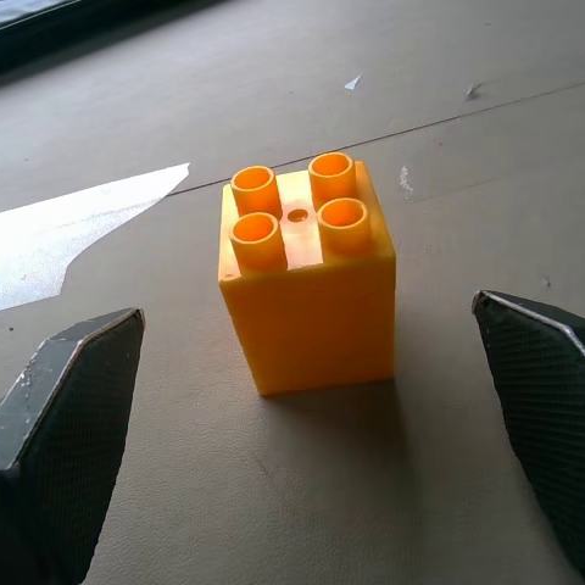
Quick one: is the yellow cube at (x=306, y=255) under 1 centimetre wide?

nope

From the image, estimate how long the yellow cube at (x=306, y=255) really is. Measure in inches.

around 1.9 inches

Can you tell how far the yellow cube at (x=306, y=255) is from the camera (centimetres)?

around 8.9 centimetres

